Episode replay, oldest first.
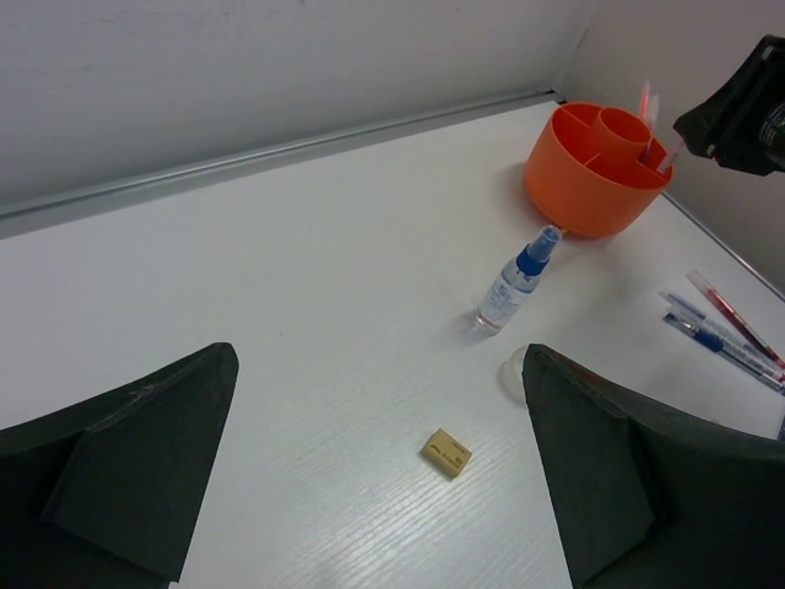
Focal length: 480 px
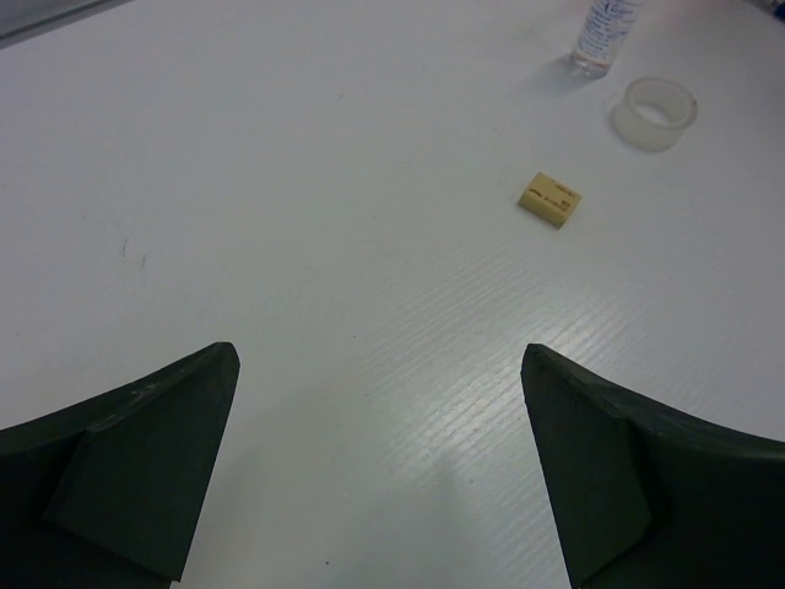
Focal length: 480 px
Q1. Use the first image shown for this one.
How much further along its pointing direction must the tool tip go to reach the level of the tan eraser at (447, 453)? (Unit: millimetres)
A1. 59 mm.

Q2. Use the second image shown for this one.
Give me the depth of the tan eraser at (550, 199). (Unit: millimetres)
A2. 297 mm.

